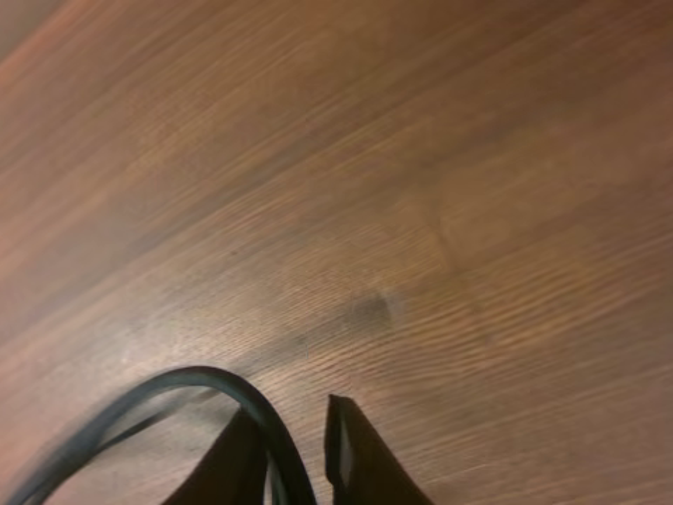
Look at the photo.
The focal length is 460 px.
Guess how far point x=616, y=439 is from the lens. A rough figure will do.
22 cm
Q: distance between point x=492, y=118 and point x=626, y=183? A rough figure will do.
7 cm
What distance is point x=492, y=118 from the camera at? A rough figure will do.
25 cm
Using depth, how far is point x=630, y=324 from point x=484, y=219? A rough figure will do.
8 cm
Give an estimate of the distance between point x=288, y=131 and point x=90, y=24. A rough figure will do.
21 cm
